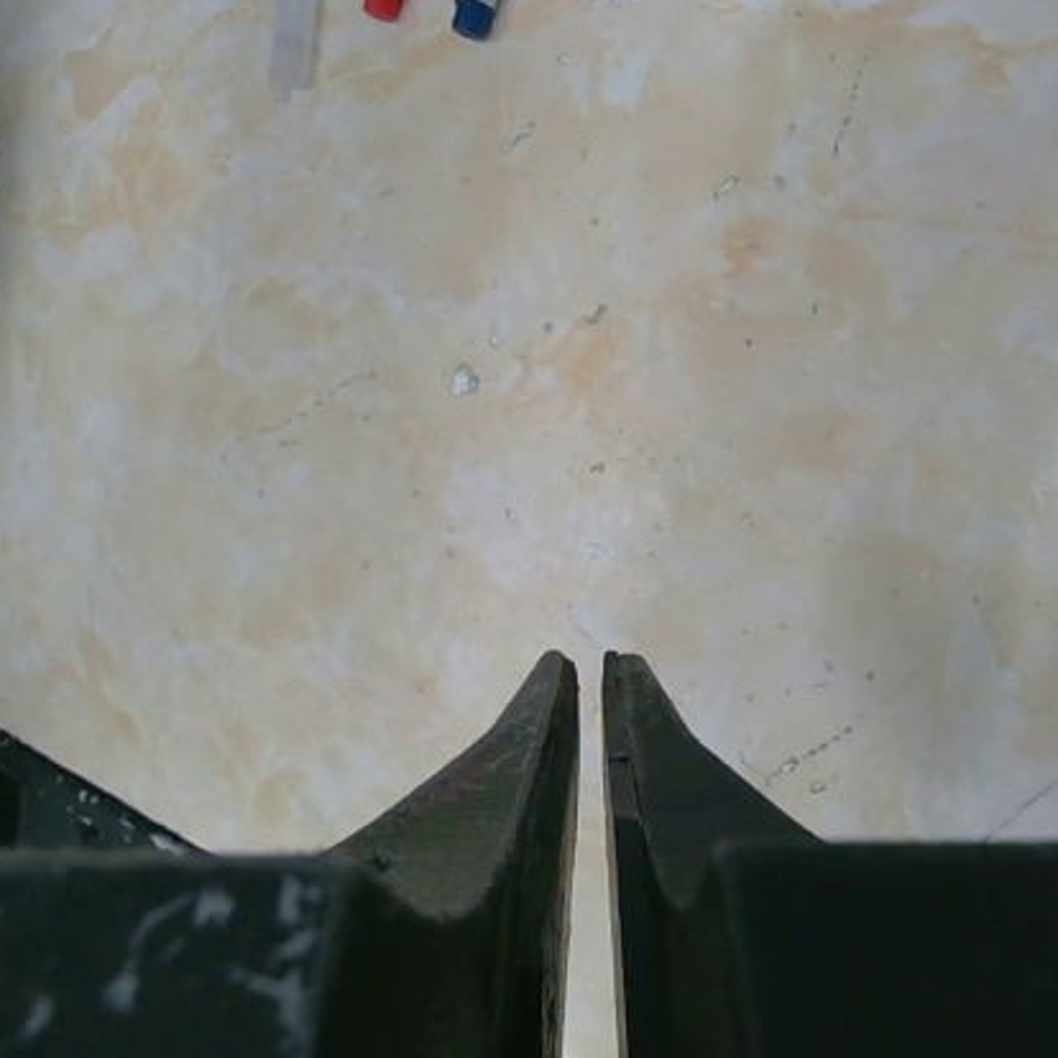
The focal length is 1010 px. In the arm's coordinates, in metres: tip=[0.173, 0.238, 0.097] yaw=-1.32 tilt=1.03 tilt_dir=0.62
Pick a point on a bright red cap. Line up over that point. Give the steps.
Bright red cap: at (382, 1)
Spot straight below the gripper: (794, 657)
Error right in the picture ≈ -0.111 m
Error up in the picture ≈ 0.175 m
Picture right, in the arm's axes = (cos(yaw), sin(yaw)) = (cos(-1.32), sin(-1.32)) = (0.248, -0.969)
Picture up, in the arm's axes = (-sin(yaw), cos(yaw)) = (0.969, 0.248)
Move = error right * picture right + error up * picture up = -0.111 * (0.248, -0.969) + 0.175 * (0.969, 0.248) = (0.142, 0.151) m
Goal = tip + move = (0.173, 0.238) + (0.142, 0.151) = (0.315, 0.389) m
Length of the move = sqrt(0.142^2 + 0.151^2) = 0.207 m
Lined up already (within 0.02 m)? 0.207 >= 0.02, so no
